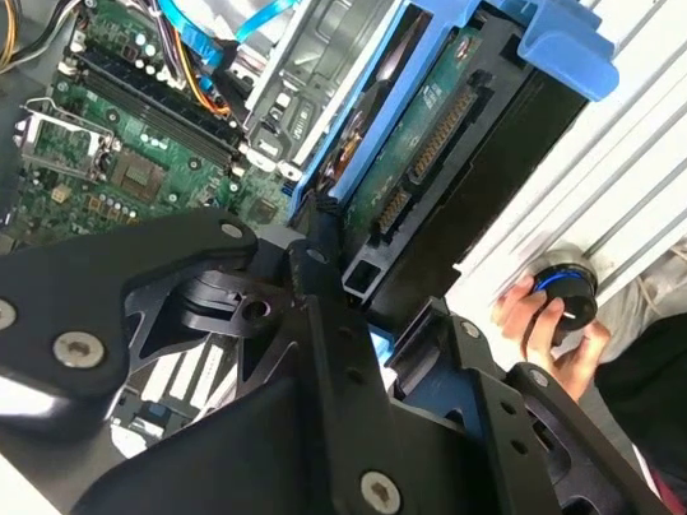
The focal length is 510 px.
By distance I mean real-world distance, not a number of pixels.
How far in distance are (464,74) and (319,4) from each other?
0.562 feet

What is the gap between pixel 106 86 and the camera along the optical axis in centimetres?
39.5

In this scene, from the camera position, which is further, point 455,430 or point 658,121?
point 658,121

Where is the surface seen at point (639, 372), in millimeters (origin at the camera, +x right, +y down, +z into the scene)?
(447, 175, 764)

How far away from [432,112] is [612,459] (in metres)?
0.085

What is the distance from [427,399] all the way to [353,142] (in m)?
0.095

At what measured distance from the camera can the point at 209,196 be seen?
44.9 centimetres

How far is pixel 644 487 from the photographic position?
0.310 ft

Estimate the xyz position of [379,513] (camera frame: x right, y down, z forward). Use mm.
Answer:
(4, 31, 60)

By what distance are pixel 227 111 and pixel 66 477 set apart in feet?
1.139

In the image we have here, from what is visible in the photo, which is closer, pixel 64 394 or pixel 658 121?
pixel 64 394

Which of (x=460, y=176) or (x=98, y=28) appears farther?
(x=98, y=28)

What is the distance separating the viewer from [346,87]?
26.5 cm

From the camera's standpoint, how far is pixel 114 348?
0.068m

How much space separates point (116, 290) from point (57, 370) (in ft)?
0.063

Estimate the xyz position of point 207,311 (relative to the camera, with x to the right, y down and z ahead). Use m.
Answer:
(-0.028, 0.011, 0.104)

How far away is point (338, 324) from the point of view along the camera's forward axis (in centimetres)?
9.2

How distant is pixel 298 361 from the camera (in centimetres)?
8.5

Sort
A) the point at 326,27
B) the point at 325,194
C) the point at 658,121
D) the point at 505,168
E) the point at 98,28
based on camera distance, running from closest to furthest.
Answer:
the point at 505,168, the point at 325,194, the point at 326,27, the point at 98,28, the point at 658,121

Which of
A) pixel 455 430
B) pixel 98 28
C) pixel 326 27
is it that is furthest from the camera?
pixel 98 28

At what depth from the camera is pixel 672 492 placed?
0.755 m

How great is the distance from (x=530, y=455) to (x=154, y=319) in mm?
72

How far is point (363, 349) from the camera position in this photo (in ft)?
0.290
